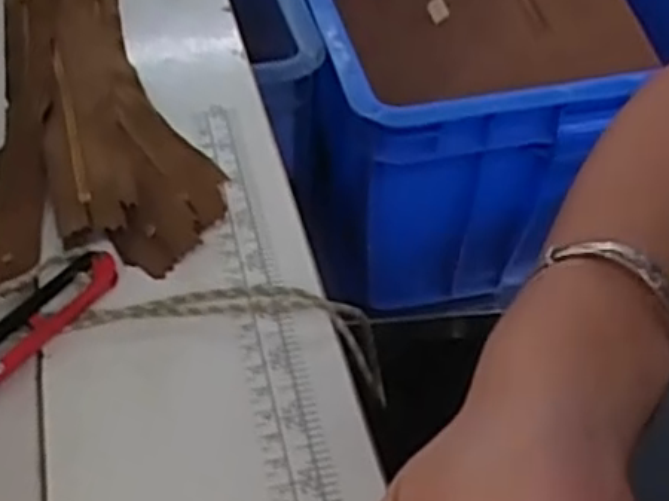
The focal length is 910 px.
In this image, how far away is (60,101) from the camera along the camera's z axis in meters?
0.42

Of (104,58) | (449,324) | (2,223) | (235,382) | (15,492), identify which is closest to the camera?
(15,492)

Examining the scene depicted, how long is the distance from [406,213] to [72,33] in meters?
0.26

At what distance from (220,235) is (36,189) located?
0.08 m

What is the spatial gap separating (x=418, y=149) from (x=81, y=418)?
312 mm

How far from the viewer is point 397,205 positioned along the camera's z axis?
0.61 metres

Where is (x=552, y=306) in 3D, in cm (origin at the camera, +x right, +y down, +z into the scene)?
(7.0, 1.8, 29.5)

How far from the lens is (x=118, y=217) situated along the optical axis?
1.206 ft

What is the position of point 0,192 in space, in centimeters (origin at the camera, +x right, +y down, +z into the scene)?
(-14.5, -2.5, 38.8)

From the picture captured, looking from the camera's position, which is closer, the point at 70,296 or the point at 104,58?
the point at 70,296

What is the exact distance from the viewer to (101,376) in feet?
1.08

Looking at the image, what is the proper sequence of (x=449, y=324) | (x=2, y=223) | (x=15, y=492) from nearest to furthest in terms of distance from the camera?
1. (x=15, y=492)
2. (x=2, y=223)
3. (x=449, y=324)

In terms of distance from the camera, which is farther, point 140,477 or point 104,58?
point 104,58

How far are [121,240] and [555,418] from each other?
0.640 feet

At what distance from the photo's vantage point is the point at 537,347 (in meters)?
0.28

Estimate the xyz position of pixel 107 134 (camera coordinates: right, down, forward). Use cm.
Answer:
(-10.1, -5.2, 40.1)

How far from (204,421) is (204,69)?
21.9 cm

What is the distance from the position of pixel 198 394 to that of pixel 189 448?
0.071 feet

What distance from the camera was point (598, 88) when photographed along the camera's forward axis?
1.863 feet

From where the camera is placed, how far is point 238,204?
397 millimetres

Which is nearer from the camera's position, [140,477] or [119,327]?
[140,477]

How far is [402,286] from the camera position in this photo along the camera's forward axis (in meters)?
0.68

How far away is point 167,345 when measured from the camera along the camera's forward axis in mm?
340
